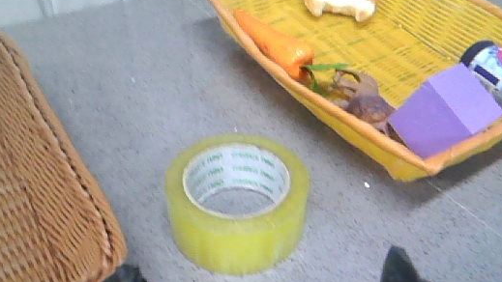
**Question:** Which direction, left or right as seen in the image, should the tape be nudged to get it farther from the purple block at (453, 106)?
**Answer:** left

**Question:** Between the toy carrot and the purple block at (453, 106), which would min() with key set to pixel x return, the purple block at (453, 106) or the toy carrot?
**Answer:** the toy carrot

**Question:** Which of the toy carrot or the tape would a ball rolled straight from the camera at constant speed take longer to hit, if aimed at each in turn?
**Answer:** the toy carrot

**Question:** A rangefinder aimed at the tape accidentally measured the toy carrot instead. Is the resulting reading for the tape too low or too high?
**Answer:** too high

